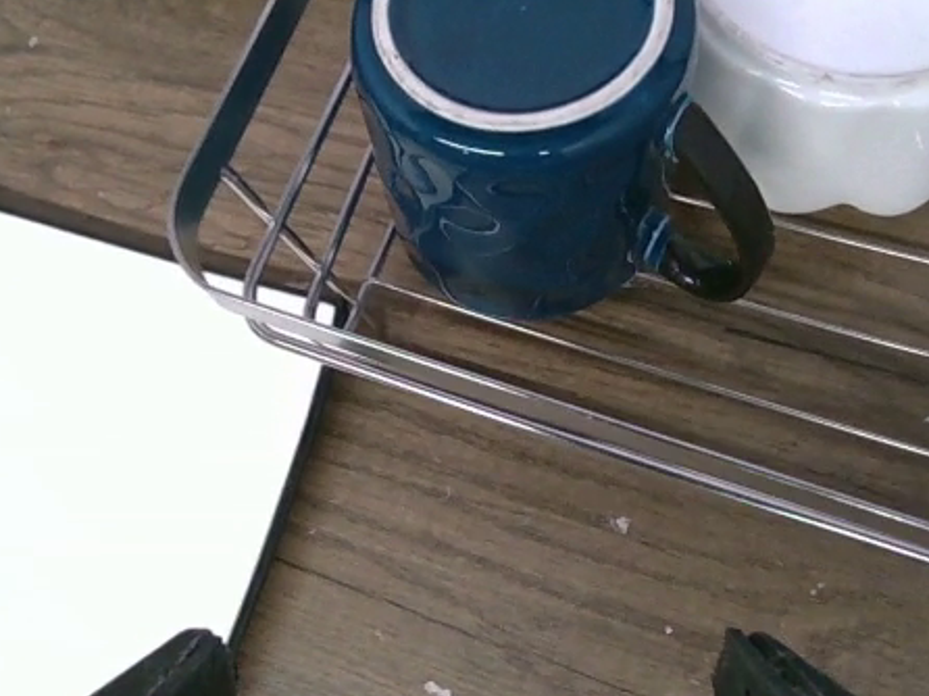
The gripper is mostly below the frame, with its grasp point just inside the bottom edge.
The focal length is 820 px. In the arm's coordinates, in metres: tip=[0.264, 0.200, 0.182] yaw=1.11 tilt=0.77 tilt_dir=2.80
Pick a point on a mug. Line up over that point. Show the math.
Mug: at (523, 23)
Where the gripper would land: (533, 673)
Error right in the image: about 0.005 m
Error up in the image: about 0.142 m
Image right, in the arm's axes = (cos(yaw), sin(yaw)) = (cos(1.11), sin(1.11)) = (0.445, 0.896)
Image up, in the arm's axes = (-sin(yaw), cos(yaw)) = (-0.896, 0.445)
Move = error right * image right + error up * image up = 0.005 * (0.445, 0.896) + 0.142 * (-0.896, 0.445) = (-0.125, 0.068) m
New position = tip + move = (0.264, 0.200) + (-0.125, 0.068) = (0.139, 0.268) m
Distance to move = sqrt((-0.125)^2 + 0.068^2) = 0.142 m
Lined up before the move (within 0.02 m)? 0.142 >= 0.02, so no
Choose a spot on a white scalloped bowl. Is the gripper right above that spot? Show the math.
White scalloped bowl: at (886, 30)
Where the gripper would land: (533, 673)
Error right in the image: about 0.103 m
Error up in the image: about 0.167 m
Image right, in the arm's axes = (cos(yaw), sin(yaw)) = (cos(1.11), sin(1.11)) = (0.445, 0.896)
Image up, in the arm's axes = (-sin(yaw), cos(yaw)) = (-0.896, 0.445)
Move = error right * image right + error up * image up = 0.103 * (0.445, 0.896) + 0.167 * (-0.896, 0.445) = (-0.104, 0.167) m
New position = tip + move = (0.264, 0.200) + (-0.104, 0.167) = (0.160, 0.367) m
Distance to move = sqrt((-0.104)^2 + 0.167^2) = 0.197 m
Lined up (within 0.02 m)? 0.197 >= 0.02, so no
